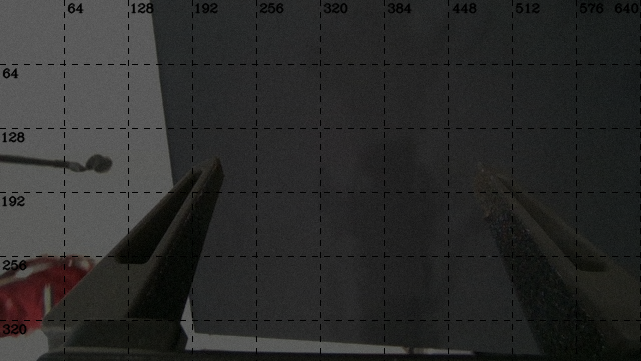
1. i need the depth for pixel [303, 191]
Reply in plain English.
About 14.2 inches.
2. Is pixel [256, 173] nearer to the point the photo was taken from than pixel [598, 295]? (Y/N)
N.
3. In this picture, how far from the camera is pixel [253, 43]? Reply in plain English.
I'd say 13.7 inches.
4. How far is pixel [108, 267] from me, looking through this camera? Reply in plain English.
It's roughly 2.9 inches from the lens.
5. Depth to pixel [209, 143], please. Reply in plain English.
Roughly 14.7 inches.
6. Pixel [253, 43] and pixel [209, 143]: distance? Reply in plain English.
approx 4.8 inches
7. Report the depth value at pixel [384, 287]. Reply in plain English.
Pixel [384, 287] sits about 14.1 inches away.
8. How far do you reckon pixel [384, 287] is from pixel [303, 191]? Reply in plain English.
About 5.4 inches apart.
